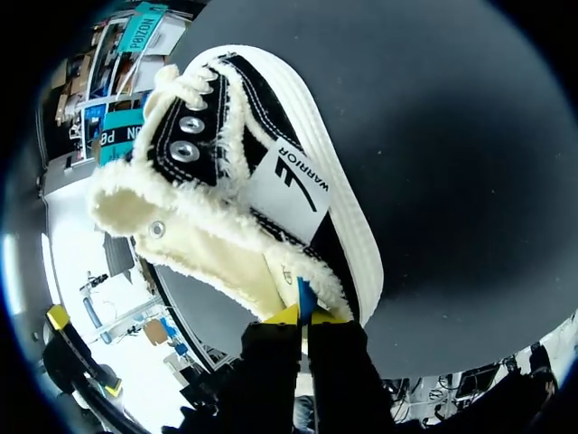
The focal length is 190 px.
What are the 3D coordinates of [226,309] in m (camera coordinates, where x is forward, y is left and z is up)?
(0.269, 0.120, -0.127)

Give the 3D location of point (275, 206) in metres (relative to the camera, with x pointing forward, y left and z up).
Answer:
(0.069, 0.009, 0.009)

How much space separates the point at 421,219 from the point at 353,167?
5.1 centimetres

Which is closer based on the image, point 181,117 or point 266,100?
point 181,117

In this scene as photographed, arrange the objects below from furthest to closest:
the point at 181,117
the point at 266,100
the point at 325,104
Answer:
the point at 325,104 → the point at 266,100 → the point at 181,117

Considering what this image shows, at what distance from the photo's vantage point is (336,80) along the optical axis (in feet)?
0.311

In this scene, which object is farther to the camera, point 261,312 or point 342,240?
point 261,312

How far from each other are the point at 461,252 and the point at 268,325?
113mm

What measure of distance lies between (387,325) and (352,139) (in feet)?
0.445

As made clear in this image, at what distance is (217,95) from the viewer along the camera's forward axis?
7.5 centimetres

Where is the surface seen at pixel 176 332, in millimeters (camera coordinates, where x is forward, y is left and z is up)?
(1101, 985, -805)

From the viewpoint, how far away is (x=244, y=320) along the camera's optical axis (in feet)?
0.798

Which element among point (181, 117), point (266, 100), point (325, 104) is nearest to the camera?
point (181, 117)

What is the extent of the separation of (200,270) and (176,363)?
3.194m

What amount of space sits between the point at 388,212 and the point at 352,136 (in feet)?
0.167

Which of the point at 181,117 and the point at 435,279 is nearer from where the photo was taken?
the point at 181,117

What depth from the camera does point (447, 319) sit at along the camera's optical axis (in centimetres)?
9.4

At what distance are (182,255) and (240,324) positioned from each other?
0.203m

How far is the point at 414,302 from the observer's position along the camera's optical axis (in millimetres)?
108

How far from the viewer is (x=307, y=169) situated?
82 mm

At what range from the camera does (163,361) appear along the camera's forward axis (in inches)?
68.83

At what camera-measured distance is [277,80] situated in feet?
0.287

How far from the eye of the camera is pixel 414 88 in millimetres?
71
